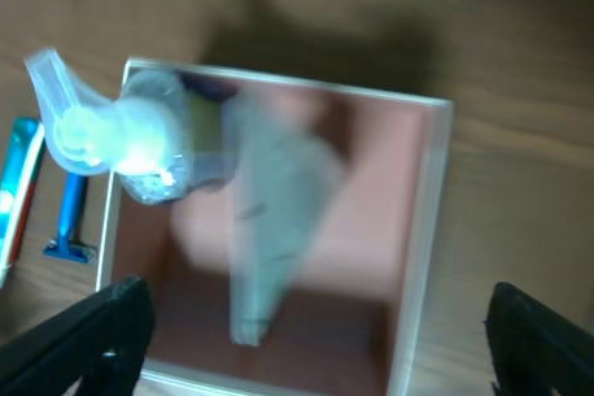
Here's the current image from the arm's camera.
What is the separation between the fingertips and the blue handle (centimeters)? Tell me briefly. About 32 centimetres.
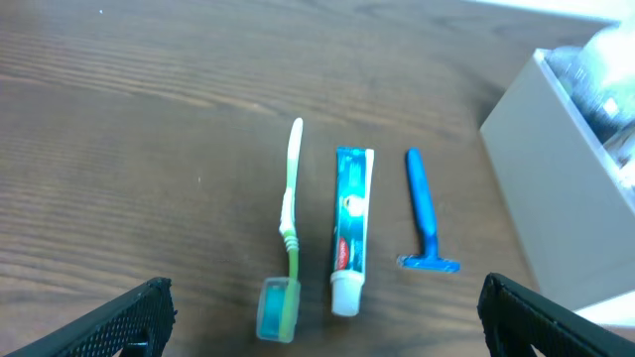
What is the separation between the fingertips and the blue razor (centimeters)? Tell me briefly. About 16 centimetres.
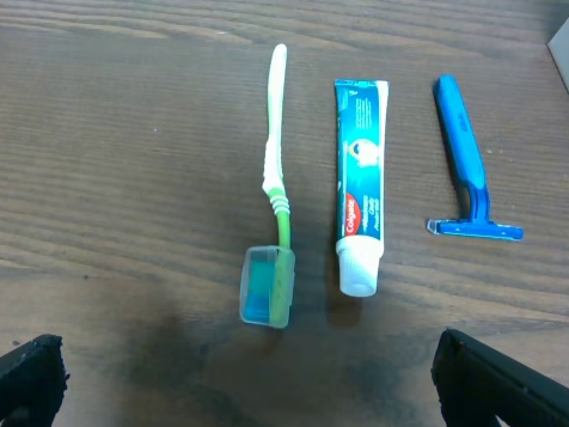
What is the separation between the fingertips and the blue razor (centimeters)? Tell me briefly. About 16 centimetres.
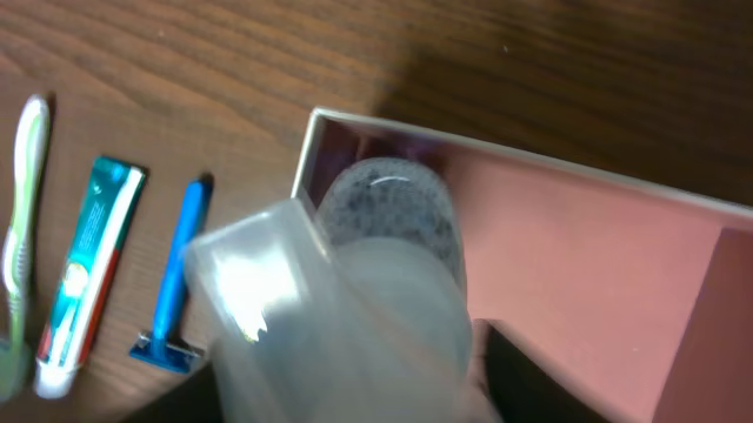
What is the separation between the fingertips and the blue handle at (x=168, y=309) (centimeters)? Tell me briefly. About 17 centimetres.
